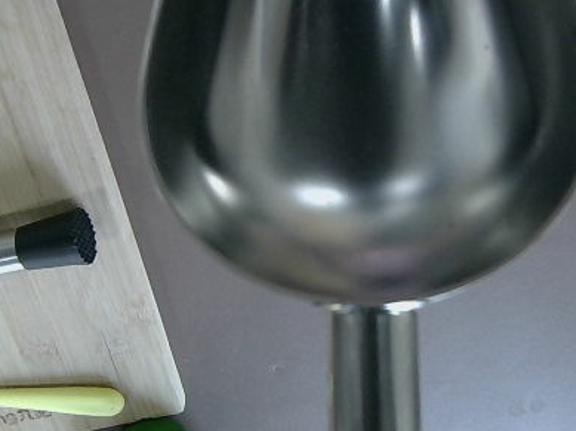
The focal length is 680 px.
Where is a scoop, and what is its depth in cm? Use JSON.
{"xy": [363, 62], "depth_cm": 12.2}
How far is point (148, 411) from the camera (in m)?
0.456
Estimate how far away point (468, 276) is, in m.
0.130
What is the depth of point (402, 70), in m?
0.122
